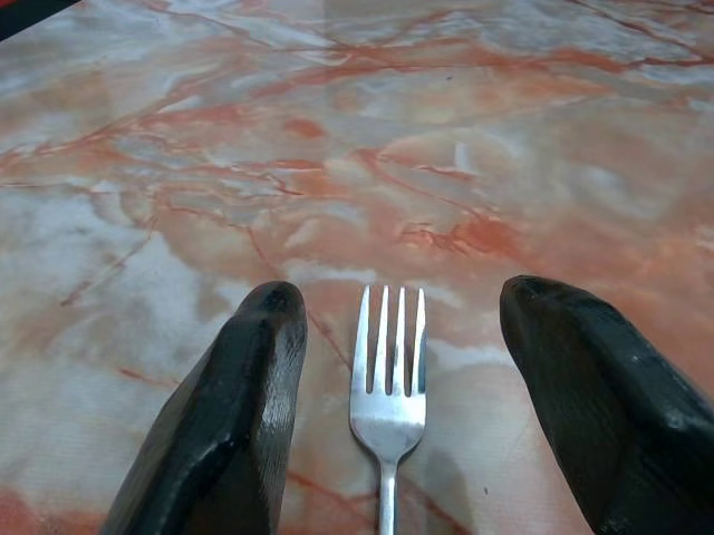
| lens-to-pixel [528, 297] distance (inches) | 3.6 |
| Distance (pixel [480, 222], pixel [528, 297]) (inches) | 4.9 |
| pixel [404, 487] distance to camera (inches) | 4.9 |
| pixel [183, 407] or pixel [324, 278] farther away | pixel [324, 278] |
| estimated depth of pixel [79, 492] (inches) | 4.7 |
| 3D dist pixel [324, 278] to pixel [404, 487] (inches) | 3.3 |
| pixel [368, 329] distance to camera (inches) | 6.4 |
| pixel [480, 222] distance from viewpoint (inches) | 8.3 |
